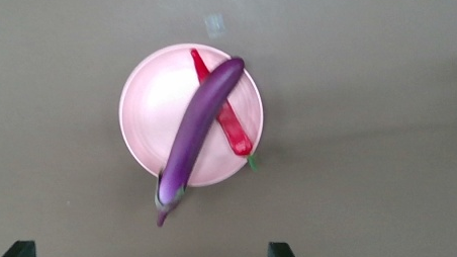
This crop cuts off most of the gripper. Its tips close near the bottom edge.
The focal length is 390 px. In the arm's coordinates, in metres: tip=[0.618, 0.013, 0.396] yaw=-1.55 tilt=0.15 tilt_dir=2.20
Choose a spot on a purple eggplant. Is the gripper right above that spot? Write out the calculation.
Purple eggplant: pixel (202, 108)
Going straight down, the gripper lands at: (204, 103)
Error right in the image ≈ -0.002 m
Error up in the image ≈ -0.008 m
Image right, in the arm's axes = (cos(yaw), sin(yaw)) = (cos(-1.55), sin(-1.55)) = (0.021, -1.000)
Image up, in the arm's axes = (-sin(yaw), cos(yaw)) = (1.000, 0.021)
Move = error right × image right + error up × image up = -0.002 × (0.021, -1.000) + (-0.008) × (1.000, 0.021) = (-0.008, 0.002) m
New position = tip + move = (0.618, 0.013) + (-0.008, 0.002) = (0.610, 0.015) m
Distance to move = √((-0.008)² + 0.002²) = 0.008 m
Lined up (within 0.02 m)? 0.008 < 0.02, so yes
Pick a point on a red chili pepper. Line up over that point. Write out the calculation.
Red chili pepper: pixel (241, 144)
Going straight down, the gripper lands at: (204, 103)
Error right in the image ≈ 0.049 m
Error up in the image ≈ -0.058 m
Image right, in the arm's axes = (cos(yaw), sin(yaw)) = (cos(-1.55), sin(-1.55)) = (0.021, -1.000)
Image up, in the arm's axes = (-sin(yaw), cos(yaw)) = (1.000, 0.021)
Move = error right × image right + error up × image up = 0.049 × (0.021, -1.000) + (-0.058) × (1.000, 0.021) = (-0.057, -0.050) m
New position = tip + move = (0.618, 0.013) + (-0.057, -0.050) = (0.561, -0.037) m
Distance to move = √((-0.057)² + (-0.050)²) = 0.076 m
Lined up to begin with (within 0.02 m)? 0.076 ≥ 0.02, so no
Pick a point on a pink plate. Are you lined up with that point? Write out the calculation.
Pink plate: pixel (160, 87)
Going straight down, the gripper lands at: (204, 103)
Error right in the image ≈ -0.065 m
Error up in the image ≈ 0.013 m
Image right, in the arm's axes = (cos(yaw), sin(yaw)) = (cos(-1.55), sin(-1.55)) = (0.021, -1.000)
Image up, in the arm's axes = (-sin(yaw), cos(yaw)) = (1.000, 0.021)
Move = error right × image right + error up × image up = -0.065 × (0.021, -1.000) + 0.013 × (1.000, 0.021) = (0.012, 0.065) m
New position = tip + move = (0.618, 0.013) + (0.012, 0.065) = (0.630, 0.078) m
Distance to move = √(0.012² + 0.065²) = 0.066 m
Lined up (within 0.02 m)? 0.066 ≥ 0.02, so no
